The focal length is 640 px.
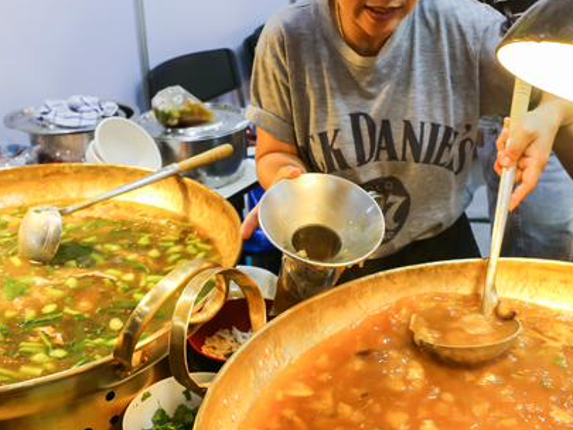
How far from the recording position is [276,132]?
2.43 metres

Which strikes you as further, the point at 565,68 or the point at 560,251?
the point at 560,251

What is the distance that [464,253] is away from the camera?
8.60ft

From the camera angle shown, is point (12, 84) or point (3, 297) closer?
point (3, 297)

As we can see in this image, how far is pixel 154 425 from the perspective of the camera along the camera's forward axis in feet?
5.03

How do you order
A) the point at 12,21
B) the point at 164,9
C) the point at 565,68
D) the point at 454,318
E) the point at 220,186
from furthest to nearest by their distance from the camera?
the point at 164,9 > the point at 12,21 > the point at 220,186 > the point at 454,318 > the point at 565,68

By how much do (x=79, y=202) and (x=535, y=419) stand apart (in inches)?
67.1

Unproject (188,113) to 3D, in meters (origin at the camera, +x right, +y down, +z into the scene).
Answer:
(-0.56, -0.59, 3.77)

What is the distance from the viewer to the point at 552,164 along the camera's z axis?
139 inches

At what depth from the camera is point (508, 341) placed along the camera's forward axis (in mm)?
1433

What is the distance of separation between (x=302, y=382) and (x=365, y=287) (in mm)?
300

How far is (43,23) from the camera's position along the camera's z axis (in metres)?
5.00

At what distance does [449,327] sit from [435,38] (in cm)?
123

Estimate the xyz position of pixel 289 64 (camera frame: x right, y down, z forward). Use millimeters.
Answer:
(14, -551, 2349)

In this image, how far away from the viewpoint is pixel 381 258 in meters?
2.53

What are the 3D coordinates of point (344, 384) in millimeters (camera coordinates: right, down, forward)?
(131, 376, 1412)

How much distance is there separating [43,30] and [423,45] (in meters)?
3.66

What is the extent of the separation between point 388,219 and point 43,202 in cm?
131

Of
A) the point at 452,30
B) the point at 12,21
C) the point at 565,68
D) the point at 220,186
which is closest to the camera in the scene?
the point at 565,68

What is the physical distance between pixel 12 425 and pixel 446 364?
954 mm

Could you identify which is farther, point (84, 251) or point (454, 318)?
point (84, 251)

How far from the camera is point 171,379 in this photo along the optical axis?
5.29ft

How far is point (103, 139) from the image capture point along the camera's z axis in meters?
3.27
